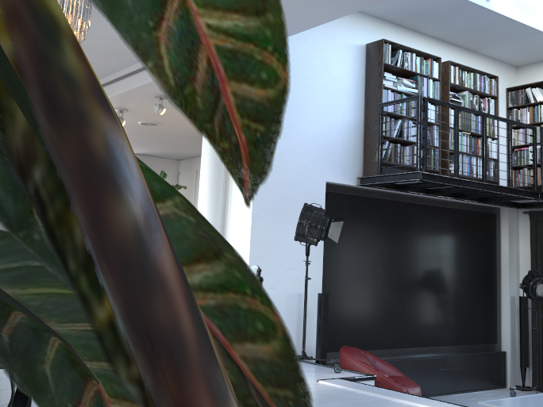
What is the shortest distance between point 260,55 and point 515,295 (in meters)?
9.66

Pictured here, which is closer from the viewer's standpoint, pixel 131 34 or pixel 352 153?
pixel 131 34

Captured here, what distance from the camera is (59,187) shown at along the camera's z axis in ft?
0.93

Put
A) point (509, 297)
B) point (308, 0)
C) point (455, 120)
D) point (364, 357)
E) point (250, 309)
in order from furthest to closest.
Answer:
point (509, 297), point (455, 120), point (364, 357), point (308, 0), point (250, 309)

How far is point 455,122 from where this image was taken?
7.78 metres

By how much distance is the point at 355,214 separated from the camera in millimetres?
8199

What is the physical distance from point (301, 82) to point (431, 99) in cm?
143

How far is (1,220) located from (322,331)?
686 cm

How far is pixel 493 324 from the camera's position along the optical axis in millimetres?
9633

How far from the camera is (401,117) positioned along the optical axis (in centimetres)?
823

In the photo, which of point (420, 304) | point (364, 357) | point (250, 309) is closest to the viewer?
point (250, 309)

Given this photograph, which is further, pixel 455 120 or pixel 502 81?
pixel 502 81

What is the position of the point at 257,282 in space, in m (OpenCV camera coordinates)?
(-0.01, 0.06, 0.55)

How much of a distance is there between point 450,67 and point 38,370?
839cm

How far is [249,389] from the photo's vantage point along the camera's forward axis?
0.62m

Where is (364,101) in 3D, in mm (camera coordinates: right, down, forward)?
(1104, -1199, 8215)

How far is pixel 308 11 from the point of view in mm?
6430

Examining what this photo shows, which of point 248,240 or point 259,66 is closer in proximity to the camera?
point 259,66

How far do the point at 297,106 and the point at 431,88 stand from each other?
77.8 inches

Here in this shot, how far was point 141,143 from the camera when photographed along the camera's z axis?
12.6 meters

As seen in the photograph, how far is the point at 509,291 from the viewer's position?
970 cm

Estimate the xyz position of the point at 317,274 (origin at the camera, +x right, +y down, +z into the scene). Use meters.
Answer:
(0.50, 0.76, 7.67)

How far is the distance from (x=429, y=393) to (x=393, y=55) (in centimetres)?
411
